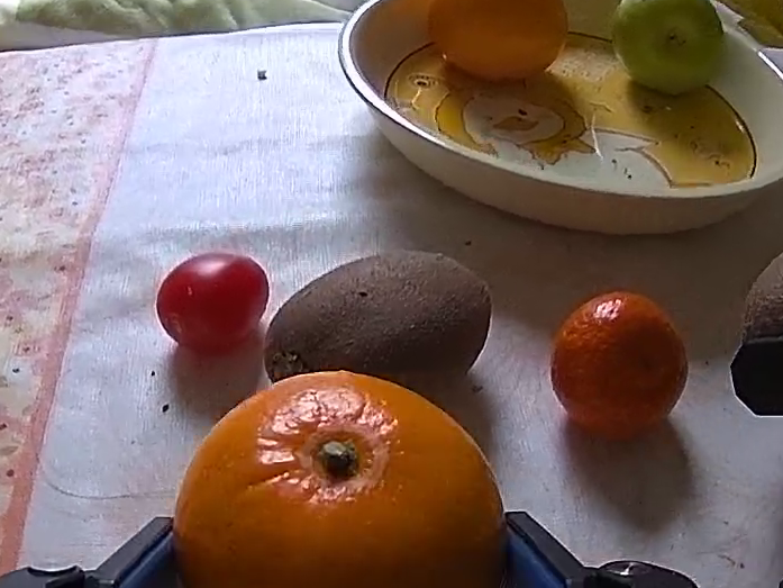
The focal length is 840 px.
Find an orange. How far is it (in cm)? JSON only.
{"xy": [342, 531], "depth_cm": 11.9}
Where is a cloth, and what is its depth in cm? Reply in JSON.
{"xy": [244, 147], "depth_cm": 33.0}
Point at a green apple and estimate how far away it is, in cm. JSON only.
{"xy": [667, 38], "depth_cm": 33.0}
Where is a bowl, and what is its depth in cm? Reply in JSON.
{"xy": [581, 204], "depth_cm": 26.2}
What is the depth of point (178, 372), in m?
0.246
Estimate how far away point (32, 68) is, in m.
0.387
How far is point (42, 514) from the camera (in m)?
0.211
